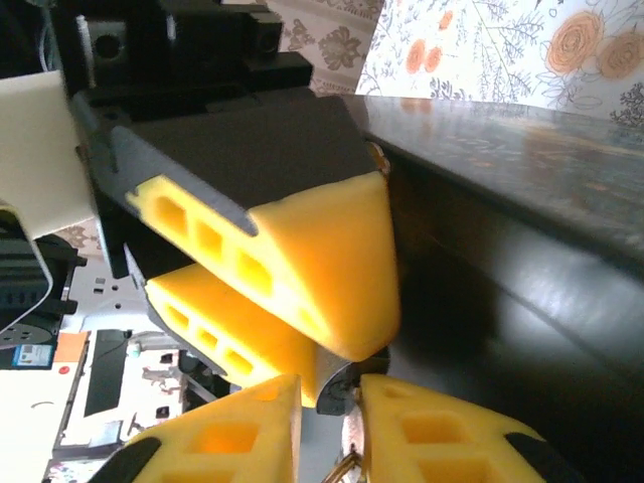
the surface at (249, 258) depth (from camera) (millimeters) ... 86
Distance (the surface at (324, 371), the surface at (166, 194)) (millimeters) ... 55
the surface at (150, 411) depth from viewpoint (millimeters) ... 3551
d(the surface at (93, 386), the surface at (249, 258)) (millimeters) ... 1101
